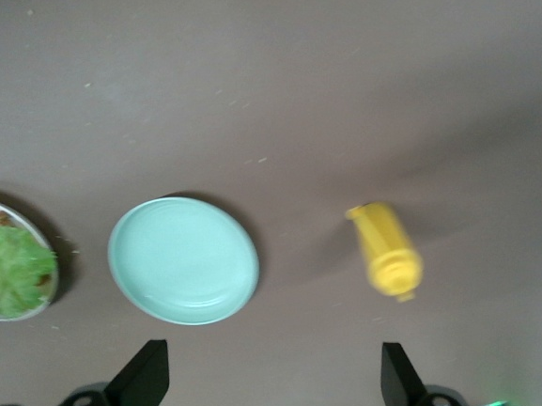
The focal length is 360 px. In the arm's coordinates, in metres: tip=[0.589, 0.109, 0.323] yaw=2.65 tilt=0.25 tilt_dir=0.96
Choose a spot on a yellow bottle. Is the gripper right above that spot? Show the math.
Yellow bottle: at (386, 250)
Spot straight below the gripper: (299, 174)
Error right in the picture ≈ 0.090 m
Error up in the picture ≈ -0.047 m
Picture right, in the arm's axes = (cos(yaw), sin(yaw)) = (cos(2.65), sin(2.65)) = (-0.882, 0.472)
Picture up, in the arm's axes = (-sin(yaw), cos(yaw)) = (-0.472, -0.882)
Move = error right × picture right + error up × picture up = 0.090 × (-0.882, 0.472) + (-0.047) × (-0.472, -0.882) = (-0.057, 0.084) m
Target = tip + move = (0.589, 0.109) + (-0.057, 0.084) = (0.532, 0.193) m
Length of the move = √((-0.057)² + 0.084²) = 0.102 m
Lined up (within 0.02 m)? 0.102 ≥ 0.02, so no
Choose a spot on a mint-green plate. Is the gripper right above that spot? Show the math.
Mint-green plate: at (182, 259)
Spot straight below the gripper: (299, 174)
Error right in the picture ≈ -0.167 m
Error up in the picture ≈ -0.123 m
Picture right, in the arm's axes = (cos(yaw), sin(yaw)) = (cos(2.65), sin(2.65)) = (-0.882, 0.472)
Picture up, in the arm's axes = (-sin(yaw), cos(yaw)) = (-0.472, -0.882)
Move = error right × picture right + error up × picture up = -0.167 × (-0.882, 0.472) + (-0.123) × (-0.472, -0.882) = (0.205, 0.030) m
Target = tip + move = (0.589, 0.109) + (0.205, 0.030) = (0.794, 0.139) m
Length of the move = √(0.205² + 0.030²) = 0.207 m
Lined up (within 0.02 m)? 0.207 ≥ 0.02, so no
